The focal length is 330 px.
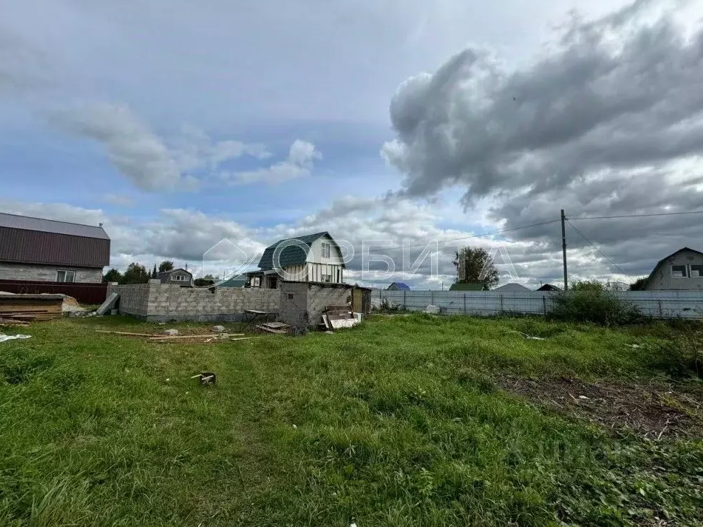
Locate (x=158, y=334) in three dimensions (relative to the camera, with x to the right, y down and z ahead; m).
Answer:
(-6.37, 2.38, 10.97)

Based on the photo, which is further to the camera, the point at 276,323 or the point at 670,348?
the point at 276,323

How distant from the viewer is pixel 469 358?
7788 millimetres

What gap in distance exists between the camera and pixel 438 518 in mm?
2501

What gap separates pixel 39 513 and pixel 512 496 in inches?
135

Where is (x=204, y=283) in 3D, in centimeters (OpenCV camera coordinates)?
(-1072, 150, 2421)

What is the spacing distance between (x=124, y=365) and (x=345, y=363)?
14.1 feet

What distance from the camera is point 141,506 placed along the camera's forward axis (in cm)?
263

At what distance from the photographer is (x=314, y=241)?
2293 centimetres

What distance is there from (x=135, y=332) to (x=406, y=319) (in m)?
11.4

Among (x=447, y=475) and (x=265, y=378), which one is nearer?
(x=447, y=475)

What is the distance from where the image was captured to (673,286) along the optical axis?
21.9 metres

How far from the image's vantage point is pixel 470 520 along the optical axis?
2.51 m

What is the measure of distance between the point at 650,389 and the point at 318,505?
6837 mm

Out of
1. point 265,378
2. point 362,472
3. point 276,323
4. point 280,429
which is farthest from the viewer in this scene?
point 276,323

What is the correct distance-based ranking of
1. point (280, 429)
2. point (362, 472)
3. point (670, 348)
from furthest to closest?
point (670, 348) > point (280, 429) > point (362, 472)

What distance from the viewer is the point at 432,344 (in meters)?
9.83

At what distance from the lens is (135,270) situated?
48519 millimetres

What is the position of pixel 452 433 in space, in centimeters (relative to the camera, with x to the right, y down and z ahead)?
(119, 202, 391)

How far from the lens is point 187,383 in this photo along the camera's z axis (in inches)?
228

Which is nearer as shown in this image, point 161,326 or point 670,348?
point 670,348

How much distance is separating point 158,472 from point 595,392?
268 inches

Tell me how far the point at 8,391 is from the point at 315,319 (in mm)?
10115
